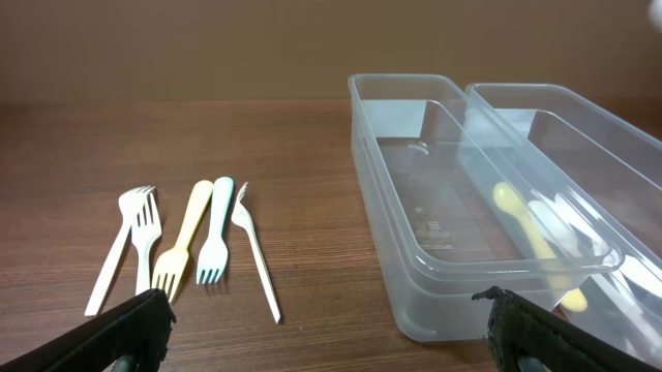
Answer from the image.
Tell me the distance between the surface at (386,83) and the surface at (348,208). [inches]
Estimated: 7 in.

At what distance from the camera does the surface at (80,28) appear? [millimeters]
Estimated at 504 mm.

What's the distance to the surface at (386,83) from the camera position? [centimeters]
Looks like 43 cm.

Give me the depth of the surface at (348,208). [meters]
It's 0.37 m away.

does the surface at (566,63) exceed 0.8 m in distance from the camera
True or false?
false

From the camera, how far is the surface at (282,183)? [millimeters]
Around 402 mm.

